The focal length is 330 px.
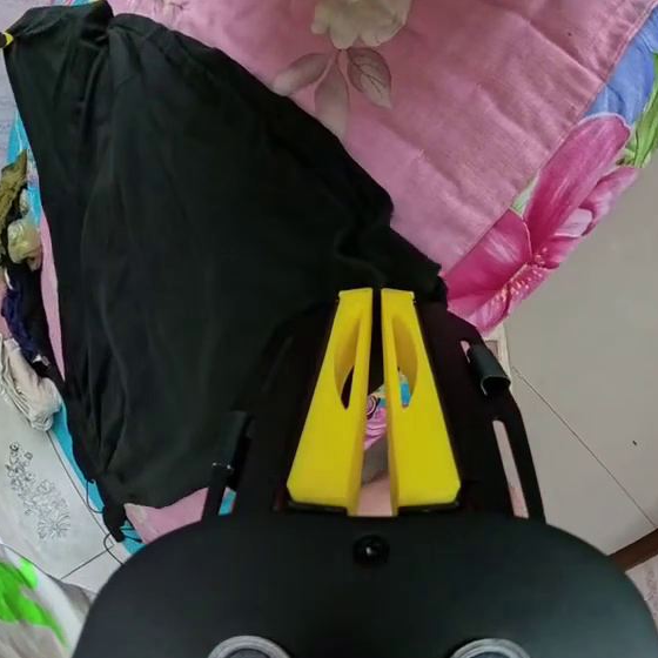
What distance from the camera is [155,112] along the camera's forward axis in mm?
341

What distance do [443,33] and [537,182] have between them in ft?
0.431

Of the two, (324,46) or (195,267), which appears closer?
(324,46)

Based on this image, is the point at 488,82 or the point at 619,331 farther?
the point at 619,331

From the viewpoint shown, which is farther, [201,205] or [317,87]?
[201,205]

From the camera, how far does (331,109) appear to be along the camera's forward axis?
22.9cm

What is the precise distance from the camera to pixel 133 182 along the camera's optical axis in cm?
38.2

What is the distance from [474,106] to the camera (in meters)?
0.180

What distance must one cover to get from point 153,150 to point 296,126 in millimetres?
233

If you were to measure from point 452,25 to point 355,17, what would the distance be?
85 mm

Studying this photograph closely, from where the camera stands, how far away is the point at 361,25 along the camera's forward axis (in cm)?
19.3

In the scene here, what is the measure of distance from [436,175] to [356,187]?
0.207 ft

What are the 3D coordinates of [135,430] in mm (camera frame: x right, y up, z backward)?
(-382, -203, -584)

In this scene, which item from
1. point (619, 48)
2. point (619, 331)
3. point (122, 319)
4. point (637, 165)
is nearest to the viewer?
point (619, 48)

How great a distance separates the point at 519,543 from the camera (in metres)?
0.044

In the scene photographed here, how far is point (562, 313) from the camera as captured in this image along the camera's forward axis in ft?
2.533

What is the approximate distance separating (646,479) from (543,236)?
3.937 feet

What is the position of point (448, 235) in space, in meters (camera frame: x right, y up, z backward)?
(0.088, 0.068, -0.226)

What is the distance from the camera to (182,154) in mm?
333

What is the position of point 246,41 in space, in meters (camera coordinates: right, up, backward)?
(-0.096, 0.285, -0.252)

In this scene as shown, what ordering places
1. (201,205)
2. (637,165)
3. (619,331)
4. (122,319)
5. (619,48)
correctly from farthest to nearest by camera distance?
(619,331) > (122,319) > (201,205) > (637,165) > (619,48)

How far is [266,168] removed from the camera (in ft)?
0.921

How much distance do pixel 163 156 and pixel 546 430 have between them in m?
1.148
